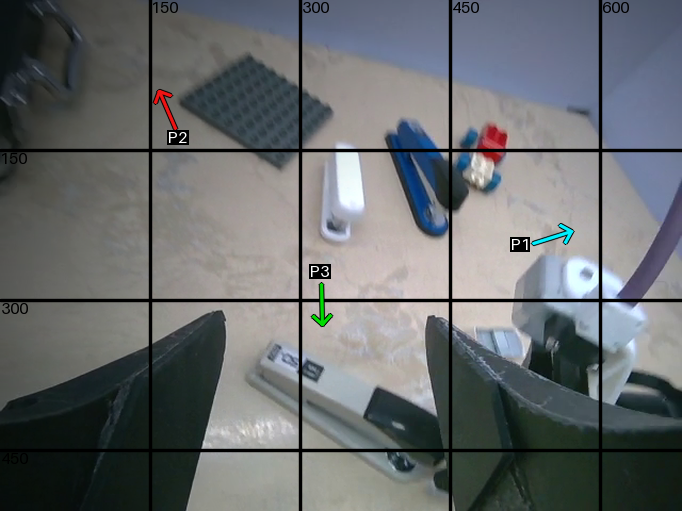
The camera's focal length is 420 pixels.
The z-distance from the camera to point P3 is 14 inches.
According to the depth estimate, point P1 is 23 inches from the camera.
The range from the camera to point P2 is 17 inches.
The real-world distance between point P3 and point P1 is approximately 16 inches.
